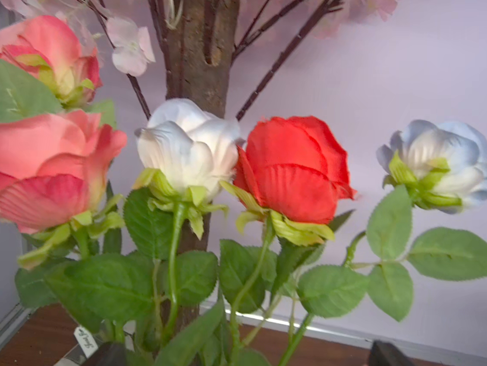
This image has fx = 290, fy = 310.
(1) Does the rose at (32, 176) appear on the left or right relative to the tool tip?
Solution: left
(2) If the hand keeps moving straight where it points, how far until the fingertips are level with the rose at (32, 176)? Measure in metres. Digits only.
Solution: 0.055
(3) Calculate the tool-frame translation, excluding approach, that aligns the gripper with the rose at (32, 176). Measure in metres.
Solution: left 0.095, then up 0.032
